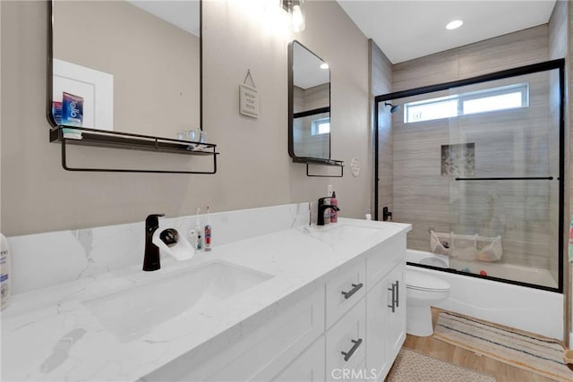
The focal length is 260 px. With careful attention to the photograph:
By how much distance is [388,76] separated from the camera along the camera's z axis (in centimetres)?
309

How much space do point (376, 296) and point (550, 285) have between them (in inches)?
70.4

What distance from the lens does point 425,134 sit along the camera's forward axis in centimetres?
302

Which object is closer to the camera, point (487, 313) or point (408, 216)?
point (487, 313)

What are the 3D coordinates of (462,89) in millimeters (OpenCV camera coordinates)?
(1668, -967, 2463)

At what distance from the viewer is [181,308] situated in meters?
0.80

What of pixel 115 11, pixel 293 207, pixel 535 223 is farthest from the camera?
pixel 535 223

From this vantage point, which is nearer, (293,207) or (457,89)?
(293,207)

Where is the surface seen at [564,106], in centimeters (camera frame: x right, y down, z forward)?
(205, -62, 192)

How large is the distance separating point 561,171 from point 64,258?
9.71 ft

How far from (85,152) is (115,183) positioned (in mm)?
124

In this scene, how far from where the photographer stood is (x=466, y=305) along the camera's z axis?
7.30ft

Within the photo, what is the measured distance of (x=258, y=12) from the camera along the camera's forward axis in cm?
138

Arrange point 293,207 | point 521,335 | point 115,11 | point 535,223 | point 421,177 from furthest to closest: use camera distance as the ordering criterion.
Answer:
point 421,177
point 535,223
point 521,335
point 293,207
point 115,11

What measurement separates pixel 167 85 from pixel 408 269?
235cm

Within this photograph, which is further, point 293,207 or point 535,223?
point 535,223

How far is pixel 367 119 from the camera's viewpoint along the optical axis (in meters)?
2.61

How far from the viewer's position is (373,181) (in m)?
2.73

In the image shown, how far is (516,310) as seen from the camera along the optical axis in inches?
80.0

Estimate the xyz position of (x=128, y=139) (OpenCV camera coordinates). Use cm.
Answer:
(-51, -17, 84)

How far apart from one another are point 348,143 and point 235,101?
1.28 m

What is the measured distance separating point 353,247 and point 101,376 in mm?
918

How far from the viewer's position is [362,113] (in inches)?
98.4
